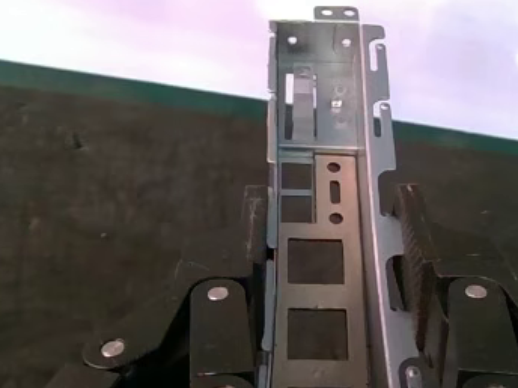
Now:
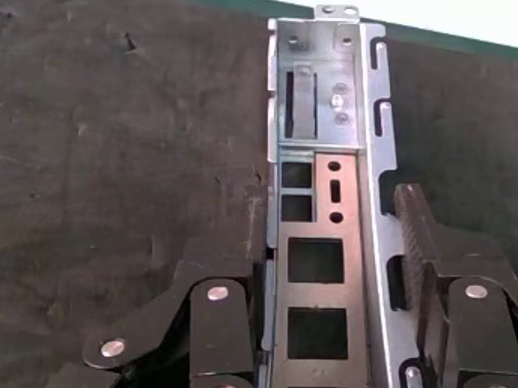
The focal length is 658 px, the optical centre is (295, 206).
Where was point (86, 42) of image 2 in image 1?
[38, 144]
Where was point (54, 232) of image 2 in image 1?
[8, 318]
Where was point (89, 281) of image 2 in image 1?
[38, 360]
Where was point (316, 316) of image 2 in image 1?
moved
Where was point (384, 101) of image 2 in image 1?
moved
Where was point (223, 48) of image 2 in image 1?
[160, 143]
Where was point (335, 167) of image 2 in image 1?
moved
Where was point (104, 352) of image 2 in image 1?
on the gripper
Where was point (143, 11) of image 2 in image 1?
[89, 111]
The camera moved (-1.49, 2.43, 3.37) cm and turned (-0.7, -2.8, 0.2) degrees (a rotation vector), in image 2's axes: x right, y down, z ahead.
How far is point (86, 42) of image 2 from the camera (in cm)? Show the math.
In image 1: (38, 144)
Lens distortion: small
Corrected for the turn = (38, 144) rotated by (0.7, 2.8, -0.2) degrees = (74, 138)
Parallax in y = 138 − 42 = 96 px
Pixels from centre = 138 − 206 = -68 px
Depth = (focal length × move down − pixels from centre × move ahead) ÷ parallax = (658 × 2.43 − (-68) × 3.37) ÷ 96 = (1598.94 − (-229.16)) ÷ 96 = 1828.1 ÷ 96 = 19.0 cm
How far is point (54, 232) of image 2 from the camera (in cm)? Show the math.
In image 1: (8, 318)
Lens distortion: small
Corrected for the turn = (8, 318) rotated by (0.7, 2.8, -0.2) degrees = (46, 309)
Parallax in y = 309 − 232 = 77 px
Pixels from centre = 309 − 206 = 103 px
Depth = (focal length × move down − pixels from centre × move ahead) ÷ parallax = (658 × 2.43 − 103 × 3.37) ÷ 77 = (1598.94 − 347.11) ÷ 77 = 1251.83 ÷ 77 = 16.3 cm
